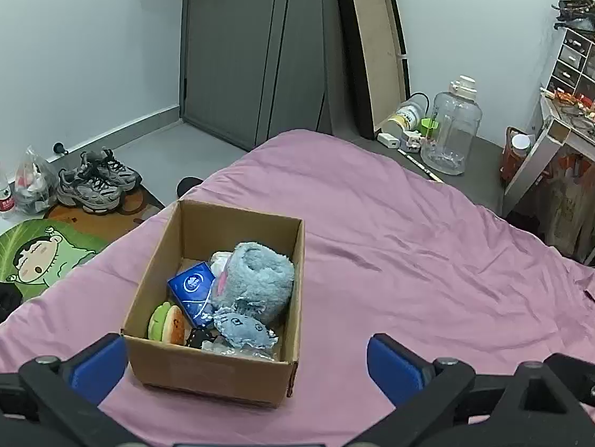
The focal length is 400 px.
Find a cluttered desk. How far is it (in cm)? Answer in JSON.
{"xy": [578, 128], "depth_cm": 51.1}
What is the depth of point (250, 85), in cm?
149.0
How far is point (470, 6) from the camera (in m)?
0.842
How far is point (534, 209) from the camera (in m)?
0.999
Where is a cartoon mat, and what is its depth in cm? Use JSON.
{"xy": [40, 256], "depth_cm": 108.7}
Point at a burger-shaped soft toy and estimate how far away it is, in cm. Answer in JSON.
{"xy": [170, 323], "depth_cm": 38.2}
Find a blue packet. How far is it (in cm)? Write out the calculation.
Position in the image: (194, 288)
Edge pixels: (184, 270), (211, 323)
Size in pixels = sqrt((211 - 184)^2 + (323 - 270)^2) = 59 px
Physical size: about 7.0 cm
Distance = focal length * physical size / size in pixels = 400 * 7.0 / 59 = 47.5 cm
